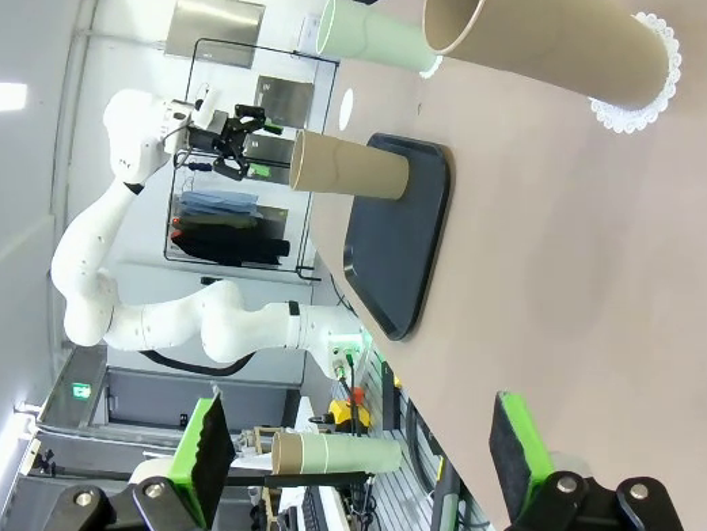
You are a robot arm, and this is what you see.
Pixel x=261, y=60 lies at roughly 4.031m from the camera.
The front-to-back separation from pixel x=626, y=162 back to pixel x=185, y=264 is 4.125m.
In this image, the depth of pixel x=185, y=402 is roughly 4.771m.
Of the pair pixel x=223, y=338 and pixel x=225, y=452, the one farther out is pixel x=223, y=338.
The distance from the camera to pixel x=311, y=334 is 1.154m.
